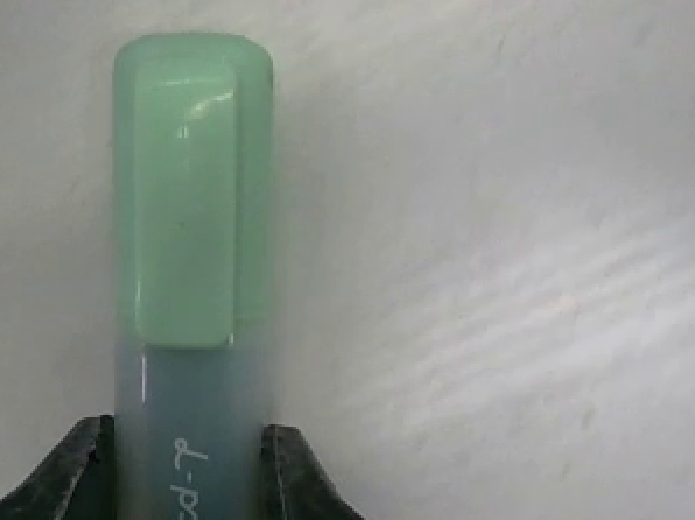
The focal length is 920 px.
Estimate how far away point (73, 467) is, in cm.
11.9
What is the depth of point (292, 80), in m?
0.144
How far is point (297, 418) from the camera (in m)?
0.156
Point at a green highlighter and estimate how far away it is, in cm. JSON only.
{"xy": [190, 89], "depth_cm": 12.5}
